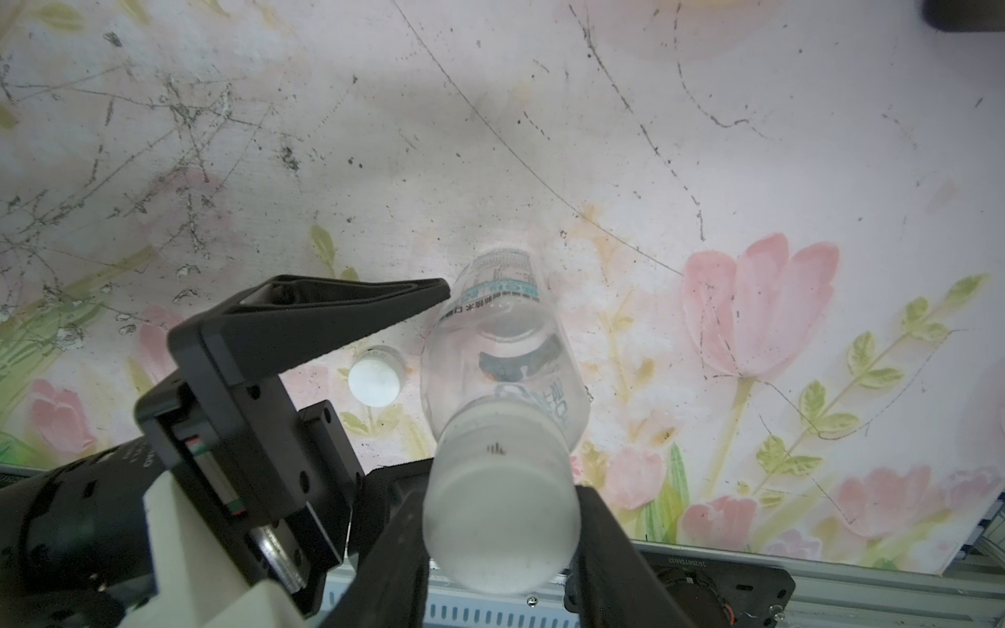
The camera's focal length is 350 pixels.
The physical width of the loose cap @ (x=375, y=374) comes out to 1.6 inches.
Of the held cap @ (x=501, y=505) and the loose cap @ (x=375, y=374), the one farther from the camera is the loose cap.
